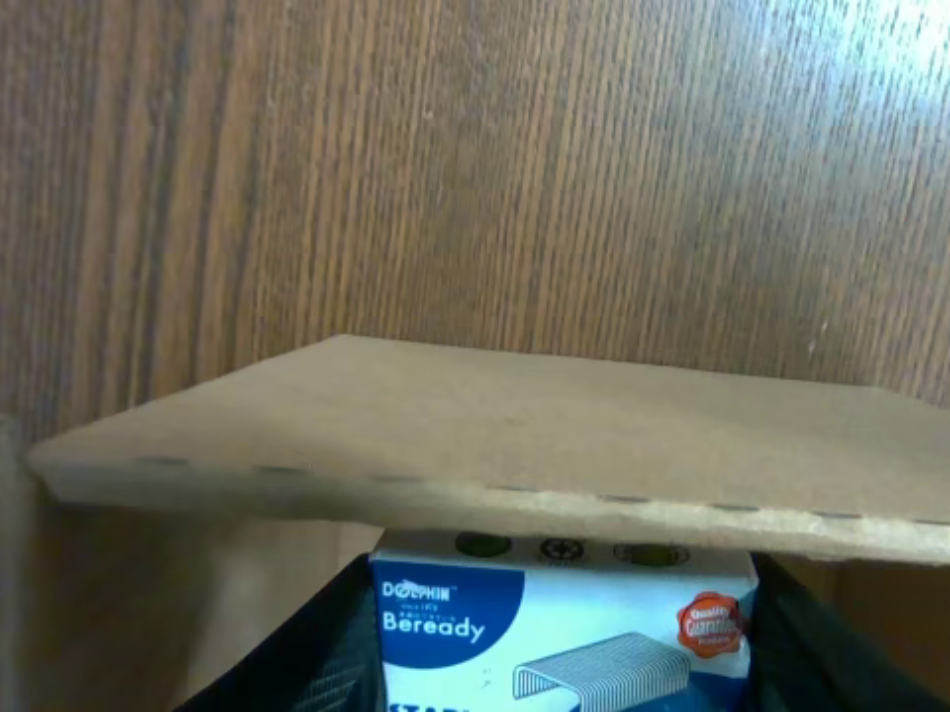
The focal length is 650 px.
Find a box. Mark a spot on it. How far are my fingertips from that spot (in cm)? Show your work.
Where the fingertips would meet: at (562, 585), depth ≈ 9.5 cm
Box: at (557, 623), depth ≈ 8.1 cm
Ahead = object depth - fingertip depth = 8.1 - 9.5 = -1.4 cm
Right of the fingertips ≈ -0.1 cm
Down from the fingertips ≈ 0.0 cm
Straight-line distance = √(ahead² + right² + down²) = √((-1.4)² + (-0.1)² + 0.0²) = 1.4 cm
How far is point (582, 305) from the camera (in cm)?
15.5
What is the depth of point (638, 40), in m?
0.15
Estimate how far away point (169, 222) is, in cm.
14.6
